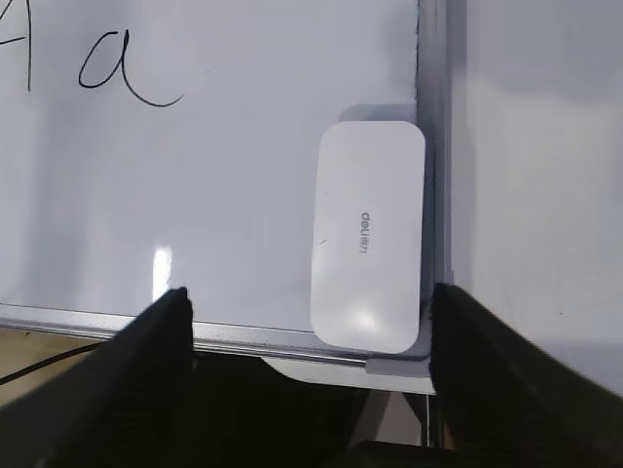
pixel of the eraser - 370,234
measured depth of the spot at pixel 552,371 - 0.079 meters
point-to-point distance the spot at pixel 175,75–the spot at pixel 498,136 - 0.231 meters
